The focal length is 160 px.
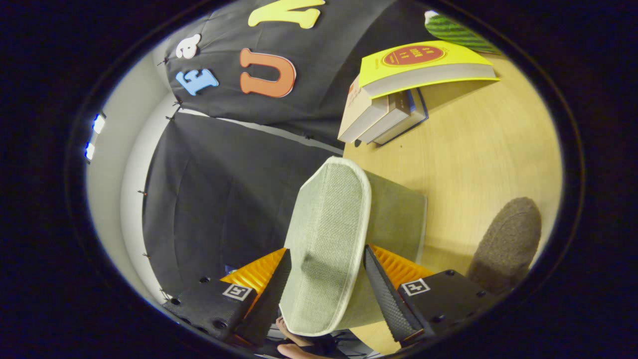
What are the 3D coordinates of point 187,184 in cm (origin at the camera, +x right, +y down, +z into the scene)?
(-82.5, 1.7, 70.7)

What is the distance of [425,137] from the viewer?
0.847 ft

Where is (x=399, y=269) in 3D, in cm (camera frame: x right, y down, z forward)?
(5.1, 6.7, 8.3)

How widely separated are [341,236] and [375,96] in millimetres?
271

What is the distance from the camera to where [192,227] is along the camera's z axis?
65.7 cm

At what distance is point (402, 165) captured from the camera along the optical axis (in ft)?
1.028

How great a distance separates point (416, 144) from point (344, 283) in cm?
30.7

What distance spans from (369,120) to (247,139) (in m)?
0.828

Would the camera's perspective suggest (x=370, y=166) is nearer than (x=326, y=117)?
Yes

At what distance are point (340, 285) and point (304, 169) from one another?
2.837ft

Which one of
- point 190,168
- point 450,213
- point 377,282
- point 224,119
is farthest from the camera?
point 224,119

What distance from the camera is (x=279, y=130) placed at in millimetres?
894

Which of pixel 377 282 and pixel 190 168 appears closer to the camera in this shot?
pixel 377 282

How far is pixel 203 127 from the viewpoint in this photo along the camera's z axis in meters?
0.812

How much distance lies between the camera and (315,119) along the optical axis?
0.757 metres

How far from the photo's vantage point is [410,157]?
0.961ft

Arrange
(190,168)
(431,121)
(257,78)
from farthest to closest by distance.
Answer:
(190,168)
(257,78)
(431,121)

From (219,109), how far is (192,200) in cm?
67.0

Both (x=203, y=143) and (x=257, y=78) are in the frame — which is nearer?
(x=257, y=78)

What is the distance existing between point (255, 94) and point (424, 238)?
35.40 inches

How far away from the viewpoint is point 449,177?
0.190 meters

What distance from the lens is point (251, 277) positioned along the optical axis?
0.241ft

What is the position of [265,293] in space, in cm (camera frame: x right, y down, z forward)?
(-3.2, 7.1, 6.2)
